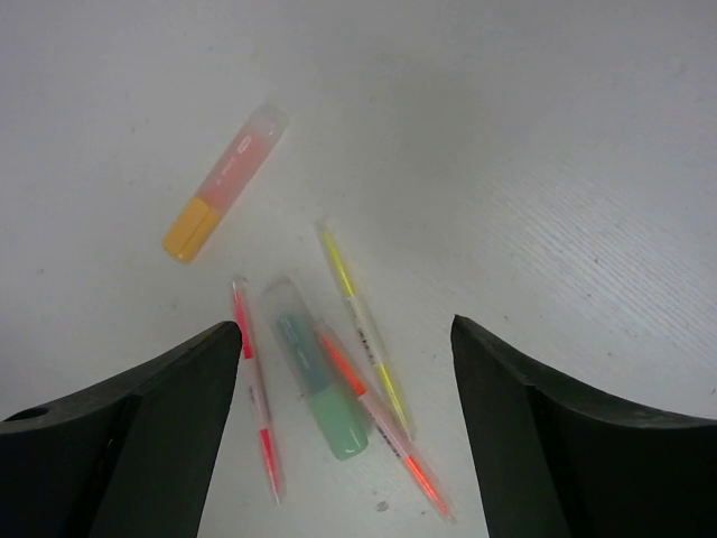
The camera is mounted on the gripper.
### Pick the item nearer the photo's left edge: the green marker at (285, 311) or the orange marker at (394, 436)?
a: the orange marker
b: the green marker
b: the green marker

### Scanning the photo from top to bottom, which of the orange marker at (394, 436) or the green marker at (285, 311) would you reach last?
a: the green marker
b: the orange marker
b: the orange marker

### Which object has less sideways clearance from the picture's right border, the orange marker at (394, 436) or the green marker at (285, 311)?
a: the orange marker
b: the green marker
a: the orange marker

